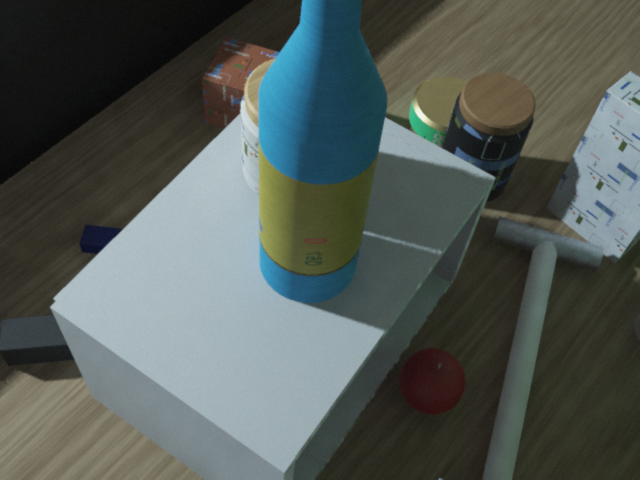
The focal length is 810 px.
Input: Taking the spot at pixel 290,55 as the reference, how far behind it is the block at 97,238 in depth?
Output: roughly 0.377 meters
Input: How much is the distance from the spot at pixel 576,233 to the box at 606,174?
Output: roughly 0.100 meters
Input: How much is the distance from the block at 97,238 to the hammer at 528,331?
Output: roughly 0.435 meters
